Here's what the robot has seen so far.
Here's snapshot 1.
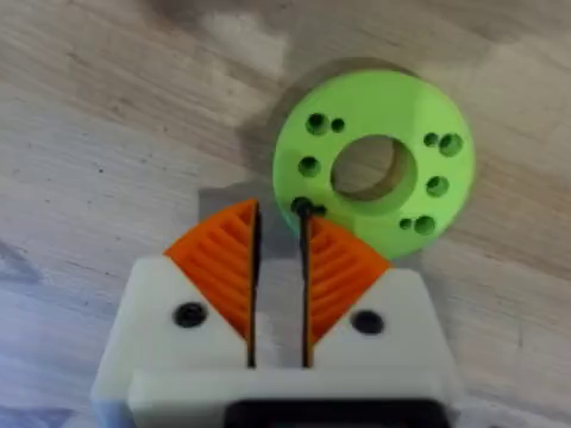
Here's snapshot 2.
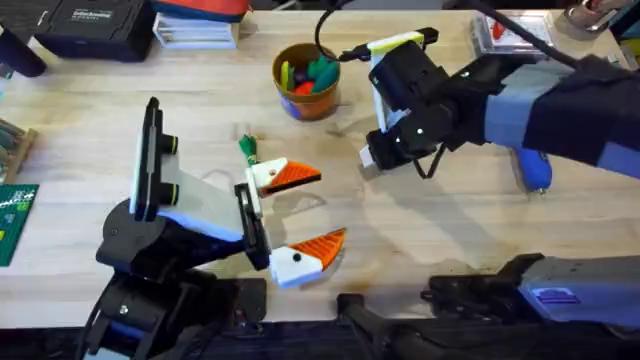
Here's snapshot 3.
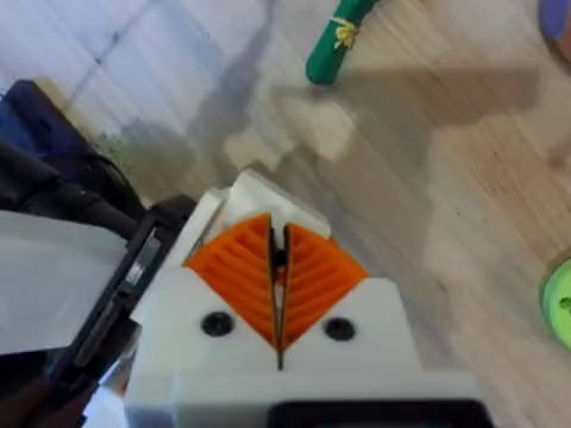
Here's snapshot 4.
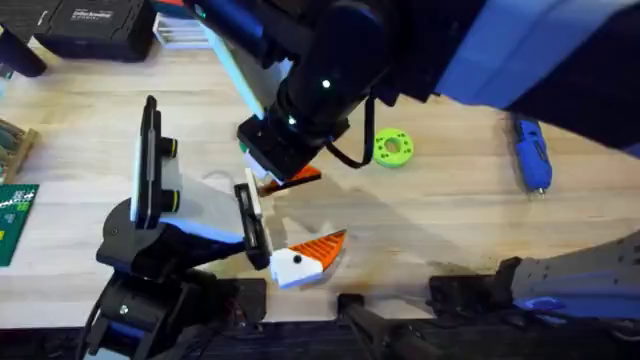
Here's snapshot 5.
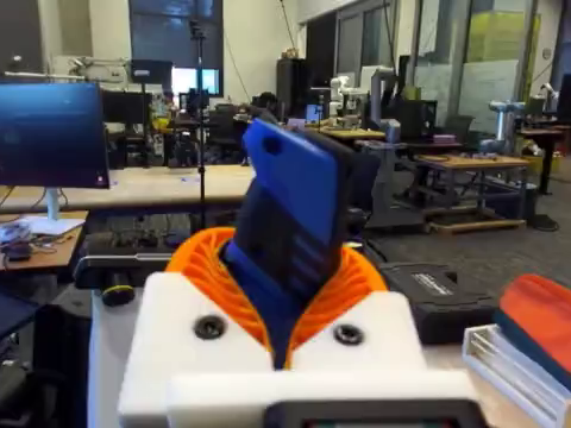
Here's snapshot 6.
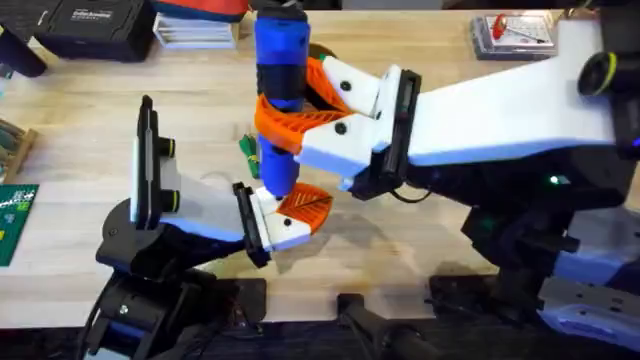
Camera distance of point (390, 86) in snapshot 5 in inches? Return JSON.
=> {"estimate_in": 162.5}
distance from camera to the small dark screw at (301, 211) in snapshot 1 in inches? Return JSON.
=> {"estimate_in": 8.1}
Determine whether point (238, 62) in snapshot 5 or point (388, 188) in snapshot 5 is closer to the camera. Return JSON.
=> {"estimate": "point (388, 188) in snapshot 5"}
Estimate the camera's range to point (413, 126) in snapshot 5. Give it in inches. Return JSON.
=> {"estimate_in": 164.6}
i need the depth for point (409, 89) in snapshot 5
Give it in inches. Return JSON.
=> {"estimate_in": 171.0}
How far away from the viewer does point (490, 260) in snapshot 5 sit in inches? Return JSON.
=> {"estimate_in": 128.5}
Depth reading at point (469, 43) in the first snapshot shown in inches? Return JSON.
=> {"estimate_in": 7.8}
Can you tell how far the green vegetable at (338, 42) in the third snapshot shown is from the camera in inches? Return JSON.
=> {"estimate_in": 12.5}
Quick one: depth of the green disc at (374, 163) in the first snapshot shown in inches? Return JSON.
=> {"estimate_in": 8.3}
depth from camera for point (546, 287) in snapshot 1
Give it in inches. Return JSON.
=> {"estimate_in": 9.5}
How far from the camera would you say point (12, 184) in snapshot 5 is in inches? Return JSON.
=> {"estimate_in": 62.8}
